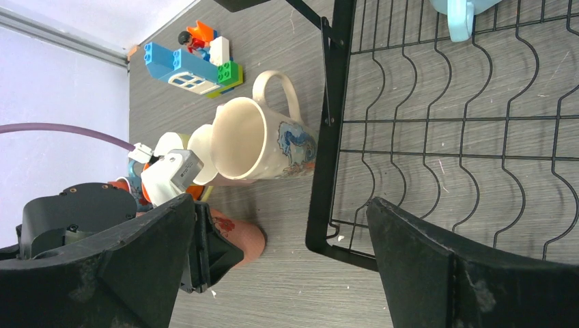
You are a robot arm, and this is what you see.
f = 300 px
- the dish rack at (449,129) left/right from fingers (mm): right 185
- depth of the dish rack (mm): 325
